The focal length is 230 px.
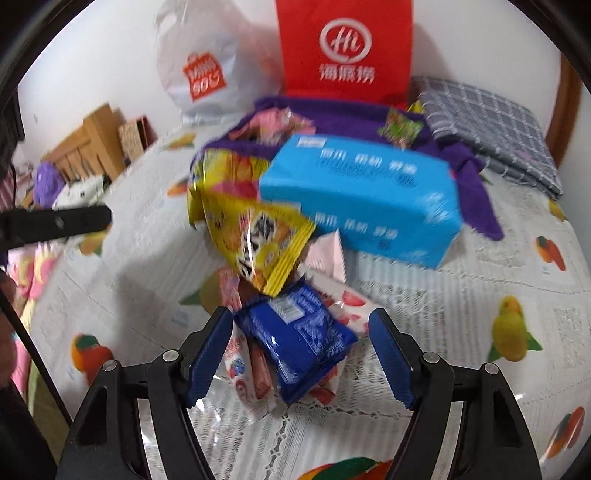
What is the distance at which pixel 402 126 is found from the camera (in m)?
0.252

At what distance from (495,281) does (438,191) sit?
0.110 m

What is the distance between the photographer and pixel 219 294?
0.168 metres

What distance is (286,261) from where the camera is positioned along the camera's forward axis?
14.2cm

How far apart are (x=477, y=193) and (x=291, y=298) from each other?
0.216 m

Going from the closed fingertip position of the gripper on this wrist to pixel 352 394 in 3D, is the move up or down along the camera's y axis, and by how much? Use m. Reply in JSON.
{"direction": "down", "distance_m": 0.052}

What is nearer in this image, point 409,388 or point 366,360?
point 409,388

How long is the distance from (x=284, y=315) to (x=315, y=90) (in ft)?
1.310

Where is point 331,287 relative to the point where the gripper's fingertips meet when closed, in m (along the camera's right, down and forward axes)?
(0.019, -0.013, 0.015)

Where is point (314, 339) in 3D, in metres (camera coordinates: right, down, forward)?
(0.007, 0.044, 0.107)

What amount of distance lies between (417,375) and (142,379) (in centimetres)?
9.4

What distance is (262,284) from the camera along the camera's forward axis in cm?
13.0

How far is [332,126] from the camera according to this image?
13.02 inches

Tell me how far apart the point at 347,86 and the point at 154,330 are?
44.2cm

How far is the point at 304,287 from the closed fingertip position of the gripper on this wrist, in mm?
17

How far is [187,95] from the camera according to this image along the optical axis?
1.140 feet

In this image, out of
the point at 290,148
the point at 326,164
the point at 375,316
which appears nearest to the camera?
the point at 375,316

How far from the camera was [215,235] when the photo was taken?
147mm

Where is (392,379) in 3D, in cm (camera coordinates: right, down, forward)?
(3.7, 5.2, 7.6)

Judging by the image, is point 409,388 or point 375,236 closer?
point 409,388

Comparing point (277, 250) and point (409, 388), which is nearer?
point (409, 388)

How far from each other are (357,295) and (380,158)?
0.361 feet

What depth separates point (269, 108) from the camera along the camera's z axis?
1.137 feet

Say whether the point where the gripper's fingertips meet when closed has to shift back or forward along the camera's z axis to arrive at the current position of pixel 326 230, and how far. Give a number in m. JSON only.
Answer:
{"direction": "forward", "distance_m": 0.049}

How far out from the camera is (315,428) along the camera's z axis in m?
0.107

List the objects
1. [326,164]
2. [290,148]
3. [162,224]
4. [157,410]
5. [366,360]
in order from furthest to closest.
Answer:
[162,224] → [290,148] → [326,164] → [366,360] → [157,410]

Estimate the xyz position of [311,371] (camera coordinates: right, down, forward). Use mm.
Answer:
(5, 57, 98)
